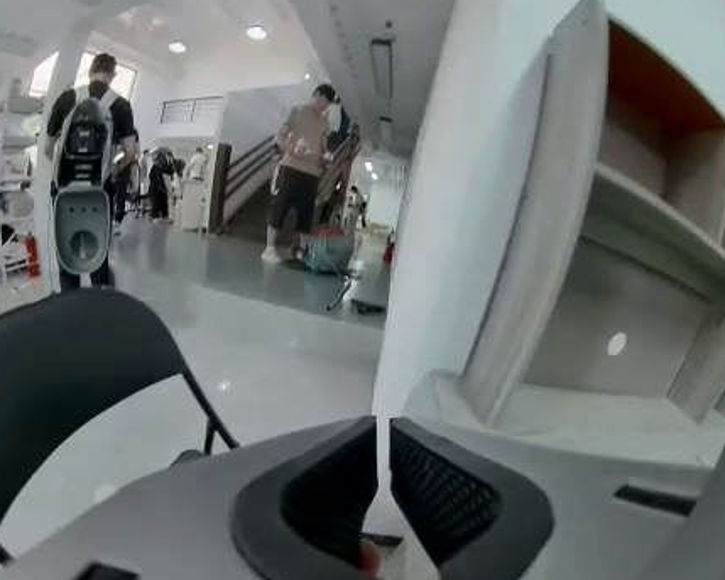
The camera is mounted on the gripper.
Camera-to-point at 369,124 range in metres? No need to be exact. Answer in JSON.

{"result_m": 3.8}

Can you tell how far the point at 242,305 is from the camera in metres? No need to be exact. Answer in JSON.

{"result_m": 1.7}

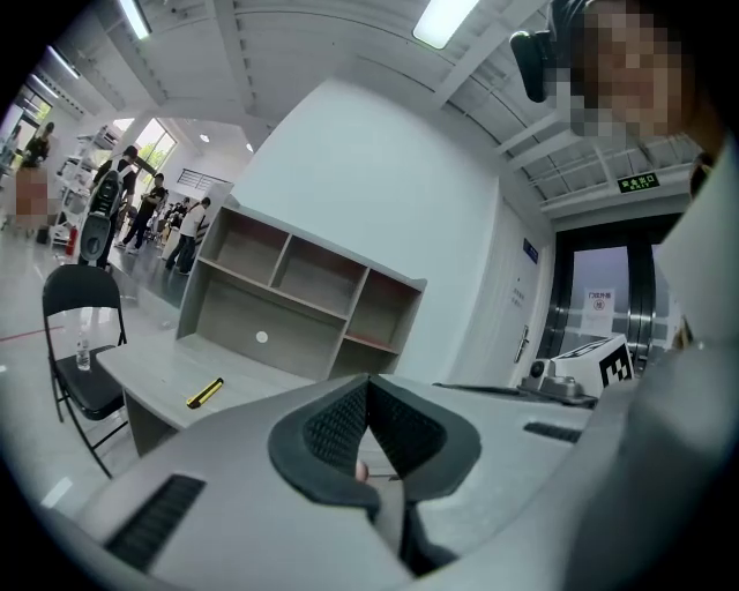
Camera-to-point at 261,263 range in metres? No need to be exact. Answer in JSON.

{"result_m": 0.7}

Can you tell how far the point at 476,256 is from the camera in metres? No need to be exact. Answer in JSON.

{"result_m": 1.0}

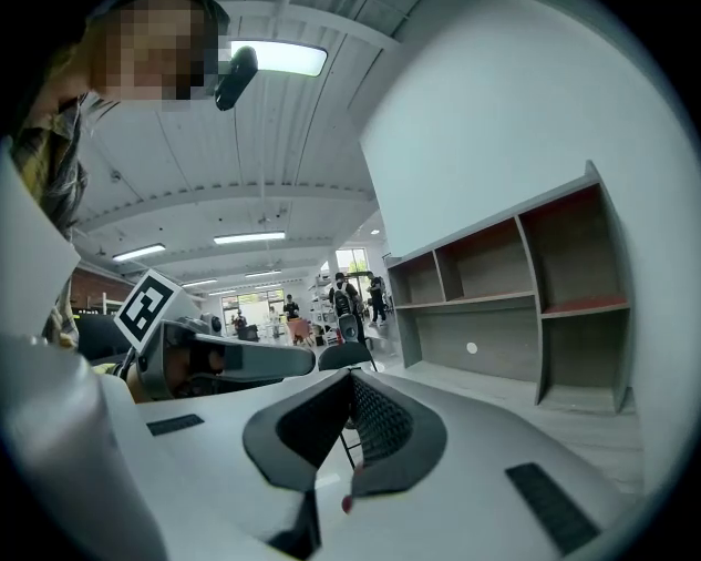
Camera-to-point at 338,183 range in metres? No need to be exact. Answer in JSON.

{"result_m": 2.4}

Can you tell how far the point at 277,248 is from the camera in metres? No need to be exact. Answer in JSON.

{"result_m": 3.6}

